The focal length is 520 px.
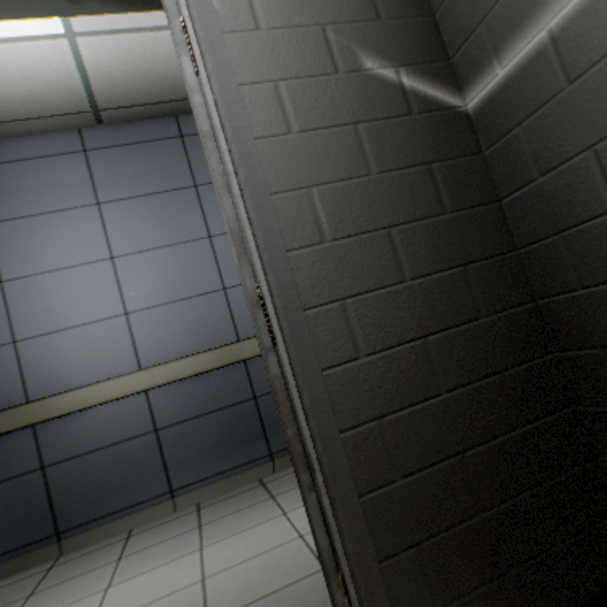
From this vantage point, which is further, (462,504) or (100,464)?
(100,464)

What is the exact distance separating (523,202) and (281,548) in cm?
209

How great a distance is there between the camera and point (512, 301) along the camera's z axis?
154 cm

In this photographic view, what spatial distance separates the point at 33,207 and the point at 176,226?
44.1 inches

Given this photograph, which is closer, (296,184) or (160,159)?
(296,184)

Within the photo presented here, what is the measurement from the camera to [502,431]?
1.47 metres

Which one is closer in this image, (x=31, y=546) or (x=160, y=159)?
(x=31, y=546)

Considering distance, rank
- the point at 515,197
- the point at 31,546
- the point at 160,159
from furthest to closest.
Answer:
the point at 160,159 → the point at 31,546 → the point at 515,197

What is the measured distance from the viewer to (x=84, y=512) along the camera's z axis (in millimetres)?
4195

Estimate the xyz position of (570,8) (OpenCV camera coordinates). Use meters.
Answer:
(0.64, -0.71, 1.13)

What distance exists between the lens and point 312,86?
1.50 metres

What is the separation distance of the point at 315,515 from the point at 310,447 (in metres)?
0.19

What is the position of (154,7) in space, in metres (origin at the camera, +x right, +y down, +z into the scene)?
(-0.47, -0.96, 1.66)

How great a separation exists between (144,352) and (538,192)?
145 inches

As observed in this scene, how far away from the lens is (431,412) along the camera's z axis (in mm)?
1432

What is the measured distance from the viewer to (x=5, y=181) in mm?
4411

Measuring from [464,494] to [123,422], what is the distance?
11.4ft

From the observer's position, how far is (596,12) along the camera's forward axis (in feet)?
3.52

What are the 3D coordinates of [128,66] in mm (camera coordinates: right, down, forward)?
(-1287, -1776, 3885)

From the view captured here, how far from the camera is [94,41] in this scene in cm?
352

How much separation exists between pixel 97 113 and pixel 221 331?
2116 millimetres

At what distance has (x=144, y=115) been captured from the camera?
4.63m

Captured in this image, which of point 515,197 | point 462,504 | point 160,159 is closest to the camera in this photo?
point 462,504
